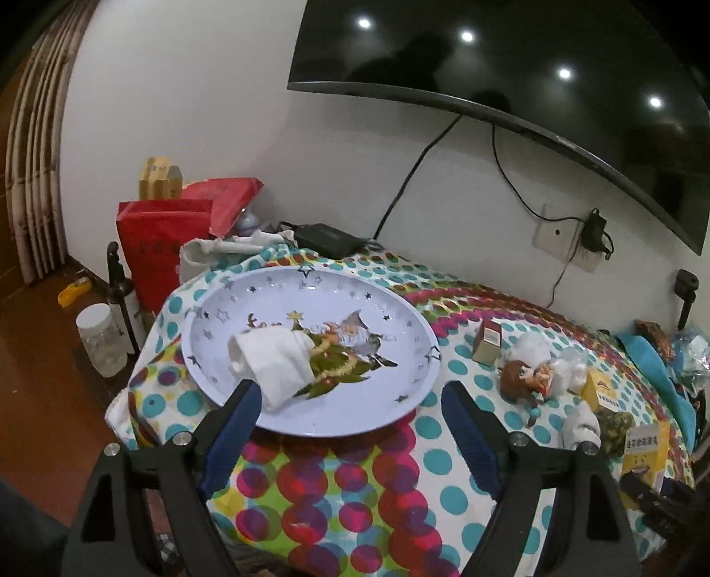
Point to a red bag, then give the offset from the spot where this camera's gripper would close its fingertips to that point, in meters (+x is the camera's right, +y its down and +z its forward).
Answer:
(160, 249), offset (-0.293, -0.123, 0.210)

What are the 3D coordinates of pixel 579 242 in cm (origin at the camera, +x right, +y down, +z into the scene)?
(46.1, -13.0, 39.3)

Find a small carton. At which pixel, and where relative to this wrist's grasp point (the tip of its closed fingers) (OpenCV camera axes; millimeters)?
(488, 342), offset (159, 6, 152)

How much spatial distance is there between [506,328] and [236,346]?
37.8 centimetres

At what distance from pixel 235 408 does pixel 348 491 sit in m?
0.12

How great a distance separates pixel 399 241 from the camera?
536mm

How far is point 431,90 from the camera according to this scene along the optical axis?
30.4 centimetres

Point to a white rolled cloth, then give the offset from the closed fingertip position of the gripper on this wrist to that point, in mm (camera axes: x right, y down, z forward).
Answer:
(275, 360), offset (-55, 5, 63)

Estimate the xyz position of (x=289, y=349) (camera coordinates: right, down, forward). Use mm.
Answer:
(-46, 32, 202)

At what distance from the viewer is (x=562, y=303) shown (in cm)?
46.2

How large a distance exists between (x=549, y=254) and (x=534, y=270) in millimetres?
50

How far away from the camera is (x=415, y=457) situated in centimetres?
18.2

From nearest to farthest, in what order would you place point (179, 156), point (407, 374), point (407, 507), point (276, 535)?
point (276, 535), point (407, 507), point (407, 374), point (179, 156)

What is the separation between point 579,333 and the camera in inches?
16.14

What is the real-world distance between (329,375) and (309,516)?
0.13 m

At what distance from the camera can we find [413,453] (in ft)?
0.61

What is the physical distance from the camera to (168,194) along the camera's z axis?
1.255 feet

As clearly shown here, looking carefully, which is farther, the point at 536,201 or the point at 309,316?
the point at 536,201

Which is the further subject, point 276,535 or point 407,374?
point 407,374

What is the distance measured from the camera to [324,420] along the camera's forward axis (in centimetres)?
19.9
